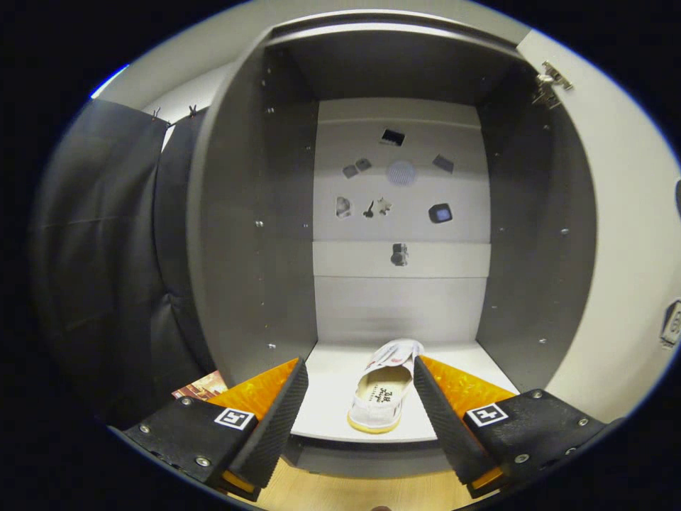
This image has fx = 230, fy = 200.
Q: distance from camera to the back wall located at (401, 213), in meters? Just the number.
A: 0.418
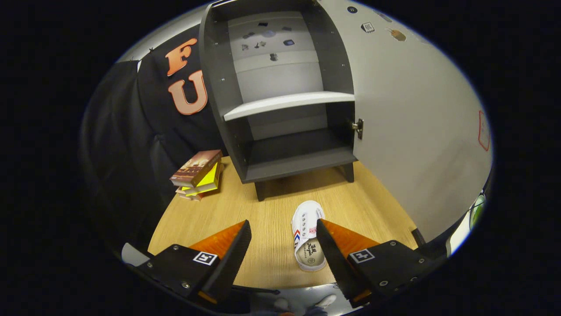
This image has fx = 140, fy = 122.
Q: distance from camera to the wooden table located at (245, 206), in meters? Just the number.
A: 0.482
